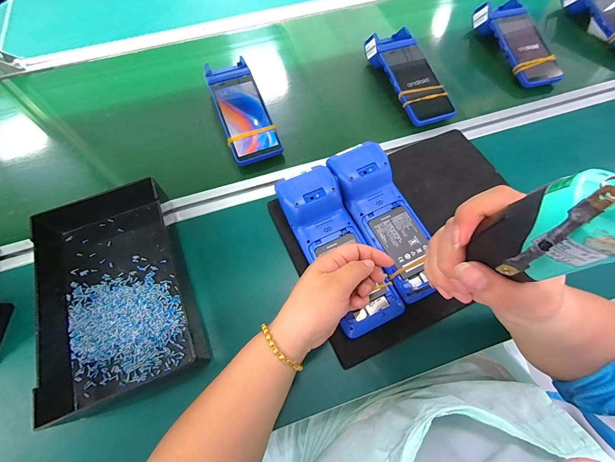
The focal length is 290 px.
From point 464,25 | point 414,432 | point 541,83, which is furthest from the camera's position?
point 464,25

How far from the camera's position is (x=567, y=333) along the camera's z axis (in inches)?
9.48

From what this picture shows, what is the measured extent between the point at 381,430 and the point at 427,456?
0.054 meters

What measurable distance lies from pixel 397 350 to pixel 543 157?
0.424m

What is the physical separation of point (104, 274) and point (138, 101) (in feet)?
1.205

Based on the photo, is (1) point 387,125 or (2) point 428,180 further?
(1) point 387,125

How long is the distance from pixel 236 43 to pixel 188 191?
0.388 meters

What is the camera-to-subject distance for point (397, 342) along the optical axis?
0.349 metres

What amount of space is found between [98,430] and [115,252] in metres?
0.213

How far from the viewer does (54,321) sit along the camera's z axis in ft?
1.131

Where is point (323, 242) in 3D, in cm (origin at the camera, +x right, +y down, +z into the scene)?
(2.1, 1.5, 38.2)

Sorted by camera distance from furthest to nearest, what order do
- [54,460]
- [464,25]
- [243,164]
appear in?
[464,25] → [243,164] → [54,460]

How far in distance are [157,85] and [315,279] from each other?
0.552m

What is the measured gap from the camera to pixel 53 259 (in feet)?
1.260

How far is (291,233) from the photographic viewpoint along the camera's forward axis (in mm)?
405

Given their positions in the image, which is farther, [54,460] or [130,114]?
[130,114]

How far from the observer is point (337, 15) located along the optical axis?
665 millimetres

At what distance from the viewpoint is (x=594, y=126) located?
1.651ft

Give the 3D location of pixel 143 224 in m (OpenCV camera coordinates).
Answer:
(-0.240, -0.009, 0.423)

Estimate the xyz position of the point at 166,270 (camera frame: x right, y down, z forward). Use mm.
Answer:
(-193, 54, 396)

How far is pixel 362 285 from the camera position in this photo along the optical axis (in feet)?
1.033

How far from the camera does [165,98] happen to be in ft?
1.873

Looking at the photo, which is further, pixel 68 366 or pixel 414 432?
pixel 68 366
